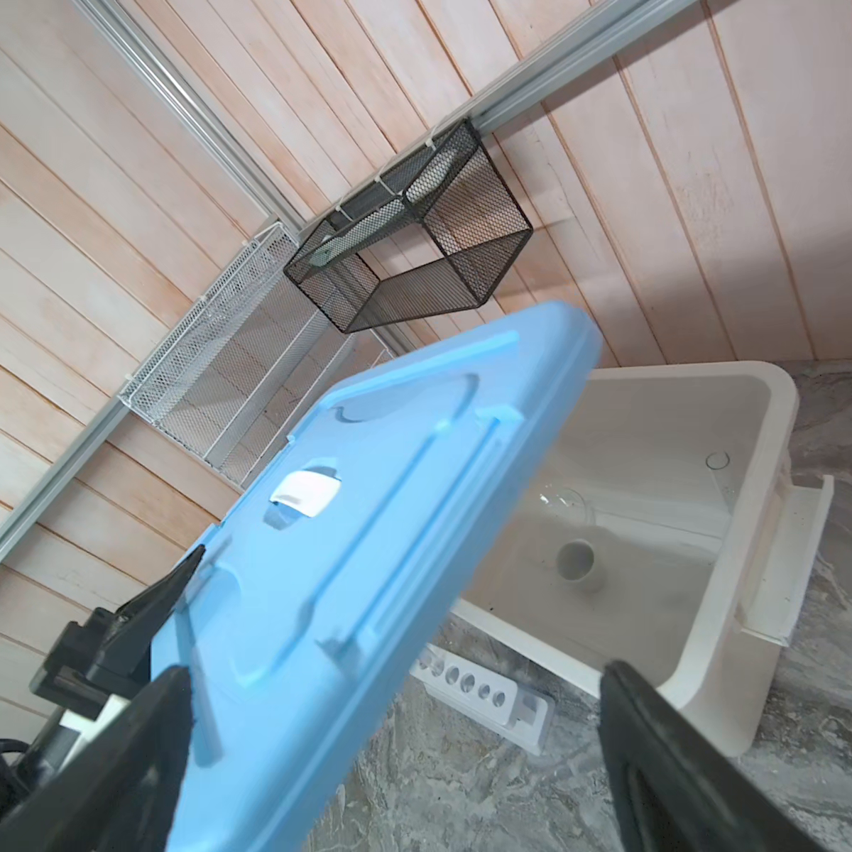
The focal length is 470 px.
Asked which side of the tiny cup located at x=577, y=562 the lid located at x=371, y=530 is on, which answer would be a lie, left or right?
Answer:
right
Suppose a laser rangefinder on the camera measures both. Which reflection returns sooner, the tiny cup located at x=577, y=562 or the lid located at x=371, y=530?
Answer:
the lid
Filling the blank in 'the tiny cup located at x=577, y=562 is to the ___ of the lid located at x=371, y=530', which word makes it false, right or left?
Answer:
left
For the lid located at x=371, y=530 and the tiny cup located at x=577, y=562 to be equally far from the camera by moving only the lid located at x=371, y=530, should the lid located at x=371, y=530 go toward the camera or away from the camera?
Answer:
away from the camera
